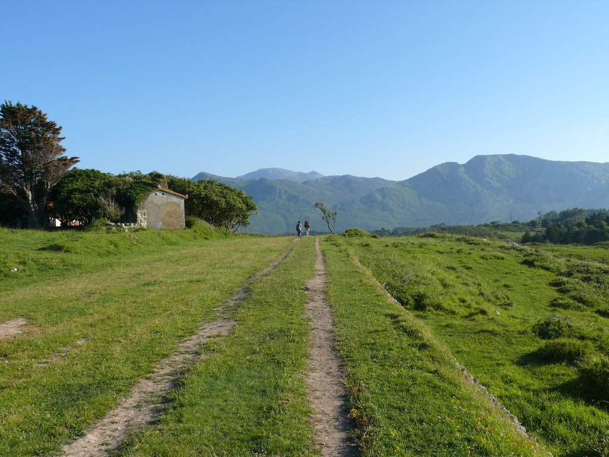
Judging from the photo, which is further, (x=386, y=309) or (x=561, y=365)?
(x=386, y=309)

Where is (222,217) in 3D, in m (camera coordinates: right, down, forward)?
(-13.85, -1.86, 69.69)

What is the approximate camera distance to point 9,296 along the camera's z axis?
15.4m

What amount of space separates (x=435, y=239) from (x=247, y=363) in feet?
148

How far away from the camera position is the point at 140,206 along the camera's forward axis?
47094 mm

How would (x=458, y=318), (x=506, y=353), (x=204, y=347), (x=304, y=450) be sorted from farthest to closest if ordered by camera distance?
(x=458, y=318)
(x=506, y=353)
(x=204, y=347)
(x=304, y=450)

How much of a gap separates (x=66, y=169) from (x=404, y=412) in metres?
48.1

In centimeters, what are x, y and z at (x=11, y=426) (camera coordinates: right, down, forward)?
(-421, 284, 590)

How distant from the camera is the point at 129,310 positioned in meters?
12.9

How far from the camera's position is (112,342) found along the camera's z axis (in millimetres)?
9844

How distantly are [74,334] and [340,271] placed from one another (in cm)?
1253

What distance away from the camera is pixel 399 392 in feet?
22.9

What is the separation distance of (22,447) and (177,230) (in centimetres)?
4010

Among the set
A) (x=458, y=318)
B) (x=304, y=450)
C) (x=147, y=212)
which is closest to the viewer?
(x=304, y=450)

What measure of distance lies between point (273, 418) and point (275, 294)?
349 inches

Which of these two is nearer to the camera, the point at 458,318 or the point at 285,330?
the point at 285,330

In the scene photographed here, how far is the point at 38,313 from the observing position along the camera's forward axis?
12727 millimetres

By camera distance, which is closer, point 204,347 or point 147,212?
point 204,347

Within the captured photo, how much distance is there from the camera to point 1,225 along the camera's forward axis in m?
44.4

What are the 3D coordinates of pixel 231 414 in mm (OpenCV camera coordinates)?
(-1107, 2800, 6199)

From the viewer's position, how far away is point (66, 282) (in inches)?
723

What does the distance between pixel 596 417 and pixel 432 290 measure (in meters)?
11.2

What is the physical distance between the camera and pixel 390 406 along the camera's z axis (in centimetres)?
647
